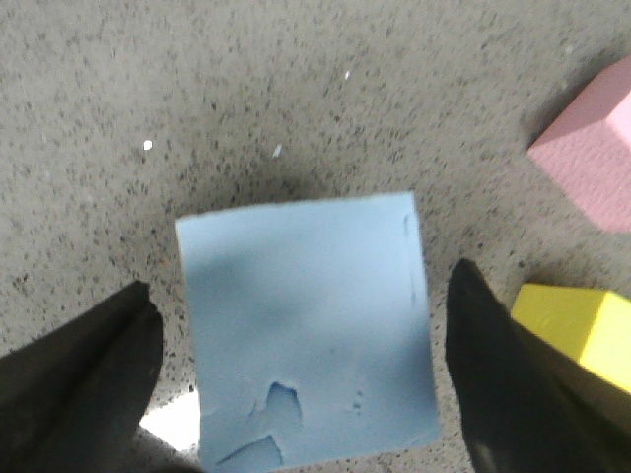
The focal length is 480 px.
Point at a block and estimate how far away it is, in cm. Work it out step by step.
Location: (308, 293)
Endpoints: (194, 345), (427, 321)
Span in pixels = √((427 − 194)² + (345 − 321)²) = 234 px
Physical span ≈ 5.5 cm
Distance from the camera = focal length × physical span ÷ span in pixels = 480 × 5.5 ÷ 234 = 11.3 cm
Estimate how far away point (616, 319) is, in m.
0.183
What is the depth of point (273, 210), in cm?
11.5
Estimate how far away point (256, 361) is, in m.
0.111
